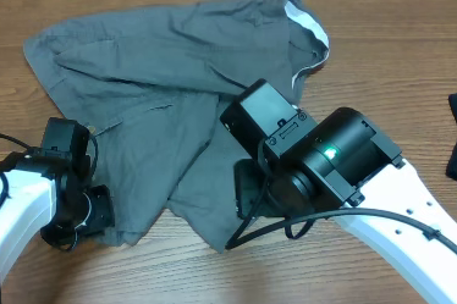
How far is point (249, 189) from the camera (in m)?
0.62
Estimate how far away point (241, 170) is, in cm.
62.3
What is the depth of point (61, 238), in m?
0.79
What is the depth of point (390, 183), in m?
0.43
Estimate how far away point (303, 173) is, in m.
0.45
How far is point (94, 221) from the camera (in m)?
0.79
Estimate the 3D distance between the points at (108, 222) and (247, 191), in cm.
25.2
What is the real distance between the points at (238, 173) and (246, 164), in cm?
1.4
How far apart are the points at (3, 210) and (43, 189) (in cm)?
6.2
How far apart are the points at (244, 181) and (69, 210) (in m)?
0.24
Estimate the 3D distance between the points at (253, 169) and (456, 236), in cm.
24.5
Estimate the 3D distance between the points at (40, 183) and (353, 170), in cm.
32.6
